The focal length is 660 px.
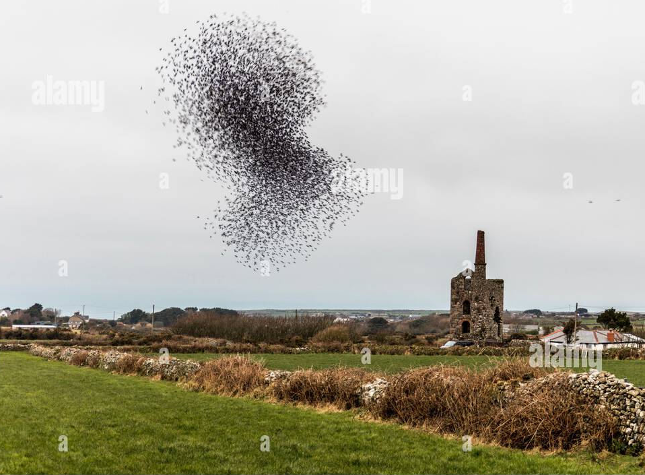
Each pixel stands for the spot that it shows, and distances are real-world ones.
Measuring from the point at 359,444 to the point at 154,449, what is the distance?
3.94m

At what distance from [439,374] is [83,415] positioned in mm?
9028

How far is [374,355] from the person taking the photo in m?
47.0

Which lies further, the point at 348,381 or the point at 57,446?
the point at 348,381

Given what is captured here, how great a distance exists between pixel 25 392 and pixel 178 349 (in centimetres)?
2636

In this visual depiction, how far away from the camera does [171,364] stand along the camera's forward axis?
29.1m

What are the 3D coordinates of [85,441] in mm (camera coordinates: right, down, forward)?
(-4621, 3995, 13417)

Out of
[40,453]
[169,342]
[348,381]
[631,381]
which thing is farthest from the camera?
[169,342]

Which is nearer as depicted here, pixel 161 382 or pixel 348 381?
pixel 348 381

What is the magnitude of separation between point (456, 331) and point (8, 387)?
49.7 m

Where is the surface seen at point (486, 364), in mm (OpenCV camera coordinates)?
(4491, 3484, 17878)

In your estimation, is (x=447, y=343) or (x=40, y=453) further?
(x=447, y=343)

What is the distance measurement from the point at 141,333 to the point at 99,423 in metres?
63.2

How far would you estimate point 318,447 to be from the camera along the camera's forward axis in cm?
1310

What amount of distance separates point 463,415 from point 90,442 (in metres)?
7.70

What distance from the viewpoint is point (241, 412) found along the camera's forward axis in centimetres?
1784

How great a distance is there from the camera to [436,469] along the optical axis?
1109cm

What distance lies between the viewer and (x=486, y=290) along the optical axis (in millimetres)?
67811

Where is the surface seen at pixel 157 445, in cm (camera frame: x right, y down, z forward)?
(-317, 401, 1314)

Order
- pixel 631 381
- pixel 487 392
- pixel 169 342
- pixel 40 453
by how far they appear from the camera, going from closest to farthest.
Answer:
pixel 40 453 → pixel 487 392 → pixel 631 381 → pixel 169 342

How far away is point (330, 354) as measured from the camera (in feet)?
167

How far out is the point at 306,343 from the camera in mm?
61143

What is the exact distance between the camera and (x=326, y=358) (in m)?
44.9
